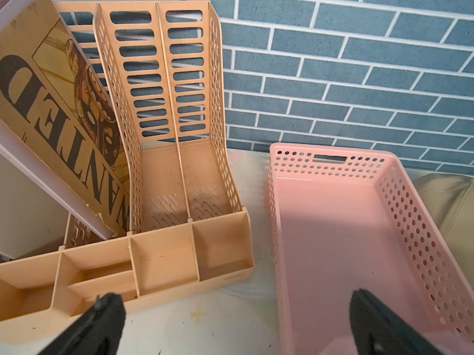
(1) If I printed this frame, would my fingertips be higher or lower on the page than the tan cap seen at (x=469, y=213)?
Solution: In the frame, the fingertips appear lower than the tan cap seen at (x=469, y=213).
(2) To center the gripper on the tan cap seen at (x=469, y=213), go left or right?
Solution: Right, that's it.
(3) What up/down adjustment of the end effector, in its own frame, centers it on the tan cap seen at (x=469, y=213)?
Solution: It's 14.3 centimeters down in the gripper's frame.
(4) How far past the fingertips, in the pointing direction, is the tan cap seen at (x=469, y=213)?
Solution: 22.7 centimeters from the fingertips.
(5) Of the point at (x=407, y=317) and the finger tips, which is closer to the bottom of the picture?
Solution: The point at (x=407, y=317) is nearer the bottom of the picture than the finger tips.
